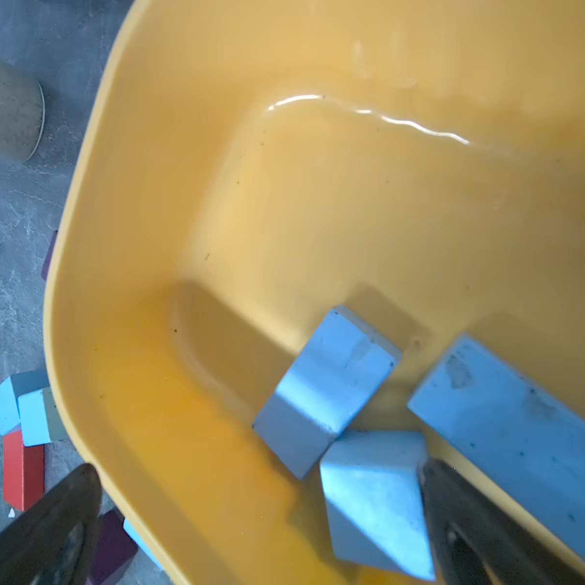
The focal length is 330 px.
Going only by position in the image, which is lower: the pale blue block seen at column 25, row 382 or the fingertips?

the fingertips

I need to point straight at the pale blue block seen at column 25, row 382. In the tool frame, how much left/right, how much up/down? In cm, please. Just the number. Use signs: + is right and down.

-15.8, 6.1

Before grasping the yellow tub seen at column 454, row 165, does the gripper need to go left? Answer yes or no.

no

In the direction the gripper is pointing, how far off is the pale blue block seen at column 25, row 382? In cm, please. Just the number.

10.5

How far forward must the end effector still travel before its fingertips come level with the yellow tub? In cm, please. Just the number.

5.8

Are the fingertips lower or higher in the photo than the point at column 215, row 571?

higher

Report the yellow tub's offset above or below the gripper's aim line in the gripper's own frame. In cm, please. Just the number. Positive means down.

-7.3

